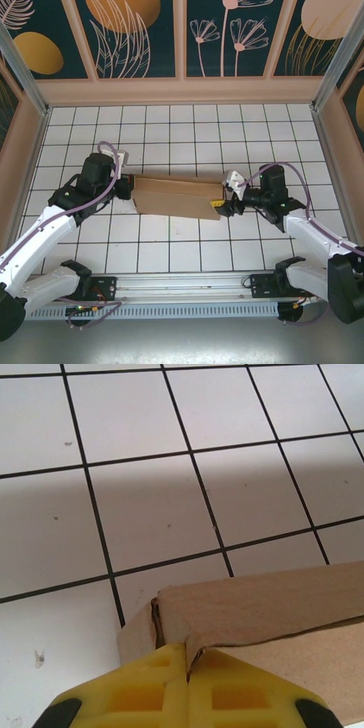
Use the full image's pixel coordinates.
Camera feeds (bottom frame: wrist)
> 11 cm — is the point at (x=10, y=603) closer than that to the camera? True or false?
false
